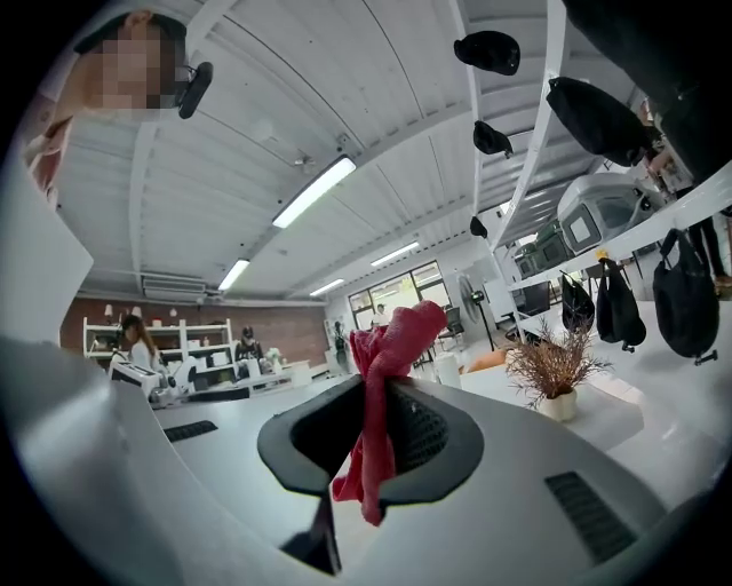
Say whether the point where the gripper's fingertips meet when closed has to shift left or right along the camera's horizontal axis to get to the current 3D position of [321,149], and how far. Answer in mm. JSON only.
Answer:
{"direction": "left", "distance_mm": 552}

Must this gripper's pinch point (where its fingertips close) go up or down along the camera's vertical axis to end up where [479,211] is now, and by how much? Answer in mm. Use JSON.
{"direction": "up", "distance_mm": 909}

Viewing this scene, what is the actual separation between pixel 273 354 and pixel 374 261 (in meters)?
2.813

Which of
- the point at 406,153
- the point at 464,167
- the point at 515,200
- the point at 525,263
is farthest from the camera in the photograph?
the point at 464,167

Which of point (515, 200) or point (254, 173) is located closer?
point (515, 200)

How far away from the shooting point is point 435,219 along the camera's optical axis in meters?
3.187

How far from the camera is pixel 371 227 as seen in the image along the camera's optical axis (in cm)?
326.4

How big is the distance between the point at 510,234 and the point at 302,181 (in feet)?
7.495

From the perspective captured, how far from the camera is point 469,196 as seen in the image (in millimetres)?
2897

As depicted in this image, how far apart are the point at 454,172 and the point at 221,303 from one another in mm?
5492

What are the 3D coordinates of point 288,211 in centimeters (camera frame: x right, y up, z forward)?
(-97.4, 90.9, 174.6)

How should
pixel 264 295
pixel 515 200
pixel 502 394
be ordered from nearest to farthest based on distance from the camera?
pixel 502 394 → pixel 515 200 → pixel 264 295

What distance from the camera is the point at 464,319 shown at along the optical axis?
4159mm

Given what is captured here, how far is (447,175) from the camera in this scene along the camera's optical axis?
2328 mm

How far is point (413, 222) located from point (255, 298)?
455.2 cm

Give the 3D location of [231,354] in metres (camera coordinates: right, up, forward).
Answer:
(-3.001, -1.325, 2.908)

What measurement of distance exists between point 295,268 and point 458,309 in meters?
4.018

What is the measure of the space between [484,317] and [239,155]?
11.937 feet

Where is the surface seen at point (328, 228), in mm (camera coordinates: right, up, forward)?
(-813, 1118, 2921)

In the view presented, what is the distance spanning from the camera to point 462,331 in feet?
12.030

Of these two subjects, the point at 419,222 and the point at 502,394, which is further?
the point at 419,222

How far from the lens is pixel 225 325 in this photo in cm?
303.3

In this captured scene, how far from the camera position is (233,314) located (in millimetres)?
3650

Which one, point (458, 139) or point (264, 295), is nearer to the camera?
point (458, 139)

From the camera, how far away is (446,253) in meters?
4.658

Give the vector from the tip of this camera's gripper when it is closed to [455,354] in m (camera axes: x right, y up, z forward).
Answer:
(1.800, -1.342, 3.397)

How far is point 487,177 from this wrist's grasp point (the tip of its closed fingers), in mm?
1655
